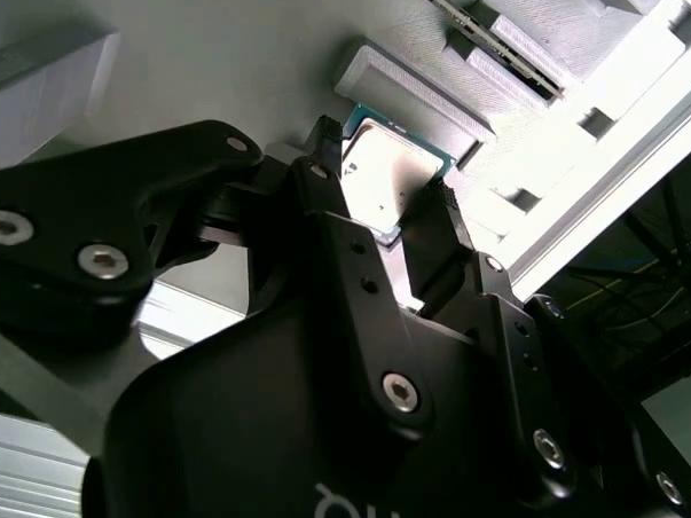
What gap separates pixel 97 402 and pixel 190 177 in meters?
0.048

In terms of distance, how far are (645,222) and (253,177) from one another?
130.5 centimetres

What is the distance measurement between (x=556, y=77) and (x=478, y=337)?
84 millimetres

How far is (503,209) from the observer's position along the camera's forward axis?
0.198 meters

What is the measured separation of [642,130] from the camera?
17.6 centimetres

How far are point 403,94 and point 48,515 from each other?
17.02 inches

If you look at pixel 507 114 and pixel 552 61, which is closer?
pixel 552 61

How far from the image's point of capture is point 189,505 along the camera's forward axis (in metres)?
0.050

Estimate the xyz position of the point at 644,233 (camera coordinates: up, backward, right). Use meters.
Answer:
(0.056, -0.977, 0.651)

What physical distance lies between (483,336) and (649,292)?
1.529 metres

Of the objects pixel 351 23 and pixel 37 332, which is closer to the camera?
pixel 37 332

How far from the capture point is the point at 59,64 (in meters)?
0.123

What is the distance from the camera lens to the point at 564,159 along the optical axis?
18.4 cm

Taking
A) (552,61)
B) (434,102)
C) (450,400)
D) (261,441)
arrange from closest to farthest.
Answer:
(261,441), (450,400), (552,61), (434,102)

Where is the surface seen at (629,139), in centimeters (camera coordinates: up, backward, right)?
(4.8, -17.9, 11.3)

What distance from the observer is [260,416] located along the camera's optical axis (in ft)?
0.206

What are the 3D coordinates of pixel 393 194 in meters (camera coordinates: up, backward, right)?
(0.022, -0.156, 0.017)

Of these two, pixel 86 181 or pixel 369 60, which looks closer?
pixel 86 181

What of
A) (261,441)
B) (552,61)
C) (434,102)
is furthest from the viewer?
(434,102)

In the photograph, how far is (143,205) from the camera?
0.080 meters

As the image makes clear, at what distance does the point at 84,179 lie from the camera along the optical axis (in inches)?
3.00

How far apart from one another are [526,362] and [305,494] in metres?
0.056

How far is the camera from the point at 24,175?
0.071 meters
